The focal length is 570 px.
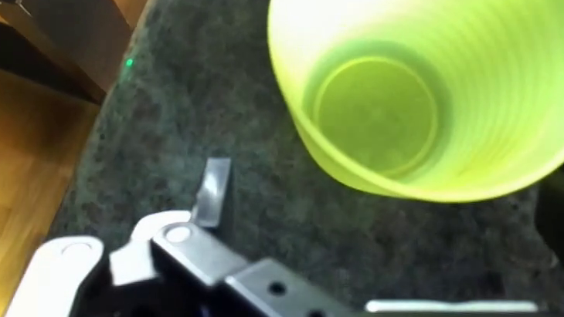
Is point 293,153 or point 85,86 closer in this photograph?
point 293,153

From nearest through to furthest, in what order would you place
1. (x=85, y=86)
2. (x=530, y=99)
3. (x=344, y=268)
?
(x=530, y=99)
(x=344, y=268)
(x=85, y=86)

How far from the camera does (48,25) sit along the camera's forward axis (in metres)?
0.58

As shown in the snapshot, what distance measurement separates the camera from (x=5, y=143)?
1121 millimetres

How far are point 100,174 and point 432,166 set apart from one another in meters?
0.12

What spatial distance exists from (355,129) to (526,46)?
0.07 m

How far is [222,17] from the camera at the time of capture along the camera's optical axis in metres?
0.21

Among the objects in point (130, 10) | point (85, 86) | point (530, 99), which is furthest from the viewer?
point (130, 10)

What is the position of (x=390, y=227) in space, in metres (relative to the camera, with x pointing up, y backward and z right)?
(-0.024, -0.201, 0.038)

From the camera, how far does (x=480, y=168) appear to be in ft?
0.51

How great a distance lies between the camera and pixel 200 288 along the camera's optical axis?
0.10m

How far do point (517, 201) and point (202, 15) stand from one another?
134 mm

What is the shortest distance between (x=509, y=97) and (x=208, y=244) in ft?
0.33

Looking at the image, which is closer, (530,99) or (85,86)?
(530,99)

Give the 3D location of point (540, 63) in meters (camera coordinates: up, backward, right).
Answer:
(0.025, -0.146, 0.067)

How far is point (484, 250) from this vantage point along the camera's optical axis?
20.1 cm

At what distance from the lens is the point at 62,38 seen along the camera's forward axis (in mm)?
619

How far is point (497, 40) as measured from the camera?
0.16m

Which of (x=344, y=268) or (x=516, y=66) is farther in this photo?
(x=344, y=268)

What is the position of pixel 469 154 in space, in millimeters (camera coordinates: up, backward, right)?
(1, -177, 58)

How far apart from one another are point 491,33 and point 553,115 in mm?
38

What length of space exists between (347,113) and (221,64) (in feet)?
0.17

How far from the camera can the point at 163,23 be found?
212 millimetres
